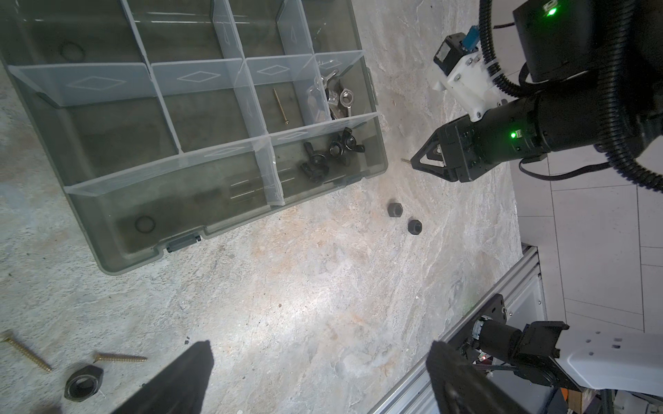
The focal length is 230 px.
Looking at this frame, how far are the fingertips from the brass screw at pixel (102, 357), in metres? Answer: 0.227
